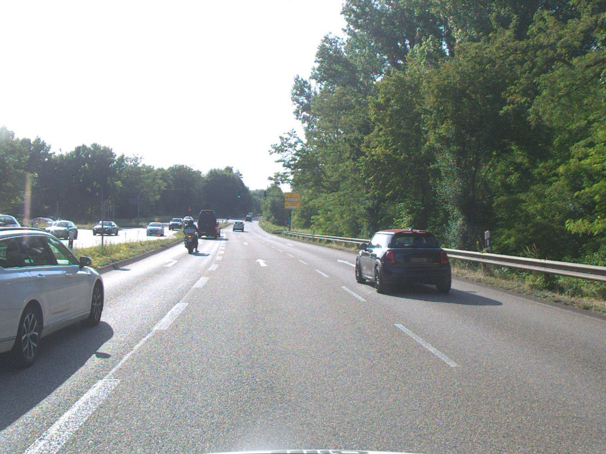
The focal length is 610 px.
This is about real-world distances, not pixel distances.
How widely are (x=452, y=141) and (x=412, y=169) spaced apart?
26.2 ft

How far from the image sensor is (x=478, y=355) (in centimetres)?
742

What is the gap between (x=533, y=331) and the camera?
30.3ft

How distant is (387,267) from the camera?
13.6m

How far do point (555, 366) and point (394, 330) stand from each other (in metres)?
2.69

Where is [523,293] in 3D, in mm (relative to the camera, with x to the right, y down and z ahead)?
(5139, 1481, 14393)

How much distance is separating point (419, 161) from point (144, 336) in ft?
87.3

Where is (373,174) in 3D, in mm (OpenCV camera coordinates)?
(3979, -2822, 34713)

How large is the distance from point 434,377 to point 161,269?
54.1 feet

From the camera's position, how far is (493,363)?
6958mm

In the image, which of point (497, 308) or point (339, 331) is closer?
point (339, 331)

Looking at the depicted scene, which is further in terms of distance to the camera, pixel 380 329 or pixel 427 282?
pixel 427 282

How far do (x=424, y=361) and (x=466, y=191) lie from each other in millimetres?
19626

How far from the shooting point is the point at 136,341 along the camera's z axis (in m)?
8.05

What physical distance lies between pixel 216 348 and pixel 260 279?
9642 mm

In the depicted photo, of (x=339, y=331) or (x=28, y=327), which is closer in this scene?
(x=28, y=327)

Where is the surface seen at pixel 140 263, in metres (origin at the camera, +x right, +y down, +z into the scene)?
(-6.50, 1.41, 24.36)

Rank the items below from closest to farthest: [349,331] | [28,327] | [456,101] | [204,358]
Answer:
[28,327] → [204,358] → [349,331] → [456,101]

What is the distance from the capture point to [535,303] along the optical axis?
12.6m

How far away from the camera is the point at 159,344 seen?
7.94m

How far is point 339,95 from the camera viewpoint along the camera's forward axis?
2561 inches

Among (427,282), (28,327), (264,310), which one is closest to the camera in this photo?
(28,327)

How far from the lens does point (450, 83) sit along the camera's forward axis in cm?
2515
